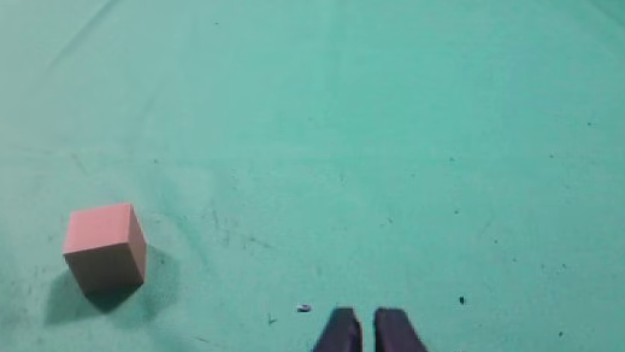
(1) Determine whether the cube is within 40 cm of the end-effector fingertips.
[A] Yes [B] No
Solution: A
